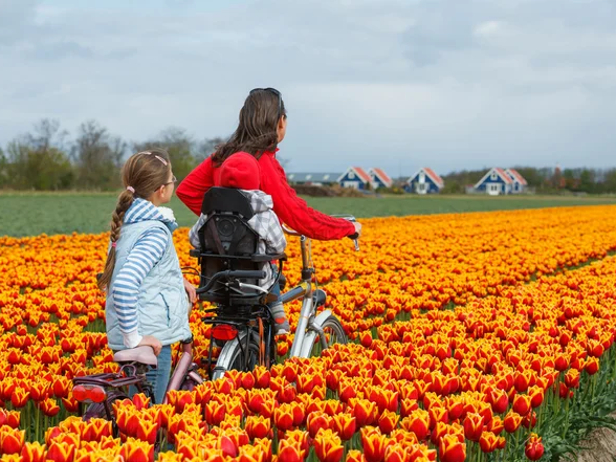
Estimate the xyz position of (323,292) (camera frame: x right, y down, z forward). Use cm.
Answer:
(11, 43, 502)

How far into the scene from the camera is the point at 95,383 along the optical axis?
3077 mm

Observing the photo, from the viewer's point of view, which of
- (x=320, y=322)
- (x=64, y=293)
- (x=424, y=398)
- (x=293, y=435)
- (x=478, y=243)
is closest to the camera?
(x=293, y=435)

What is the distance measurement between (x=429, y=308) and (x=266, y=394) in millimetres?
4415

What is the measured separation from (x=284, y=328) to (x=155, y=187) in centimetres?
129

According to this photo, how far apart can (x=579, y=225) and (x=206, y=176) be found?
66.4 ft

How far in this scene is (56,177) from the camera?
6416cm

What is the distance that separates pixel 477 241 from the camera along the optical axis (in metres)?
16.4

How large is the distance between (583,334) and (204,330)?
3024 mm

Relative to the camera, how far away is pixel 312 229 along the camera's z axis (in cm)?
430

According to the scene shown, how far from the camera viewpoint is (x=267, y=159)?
13.9 ft

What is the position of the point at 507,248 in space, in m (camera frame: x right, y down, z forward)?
(4.07, 0.36, 14.74)

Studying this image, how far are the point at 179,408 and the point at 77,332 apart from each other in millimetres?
2744

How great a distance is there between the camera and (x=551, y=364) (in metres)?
4.45

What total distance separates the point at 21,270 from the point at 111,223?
6725mm

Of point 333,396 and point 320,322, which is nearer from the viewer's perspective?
point 333,396

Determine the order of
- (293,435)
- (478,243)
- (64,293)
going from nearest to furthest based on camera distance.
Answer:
(293,435) < (64,293) < (478,243)

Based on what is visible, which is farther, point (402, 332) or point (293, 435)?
point (402, 332)

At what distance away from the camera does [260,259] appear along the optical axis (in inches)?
161

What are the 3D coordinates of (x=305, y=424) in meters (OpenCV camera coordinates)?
(-0.01, 0.91, 3.38)

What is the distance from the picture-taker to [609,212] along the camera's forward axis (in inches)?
1405

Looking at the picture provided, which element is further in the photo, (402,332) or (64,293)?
(64,293)

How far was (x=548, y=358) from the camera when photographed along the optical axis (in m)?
4.42
